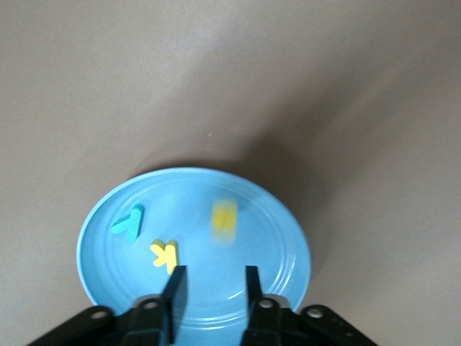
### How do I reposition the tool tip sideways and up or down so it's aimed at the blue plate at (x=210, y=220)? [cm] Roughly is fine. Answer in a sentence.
Lining up the fingers on the blue plate at (x=210, y=220) means moving them 1 centimetre to the left and 2 centimetres up.

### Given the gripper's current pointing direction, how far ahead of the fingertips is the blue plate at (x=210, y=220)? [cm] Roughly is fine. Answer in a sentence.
The gripper's remaining advance to be level with the blue plate at (x=210, y=220) is 8 centimetres.

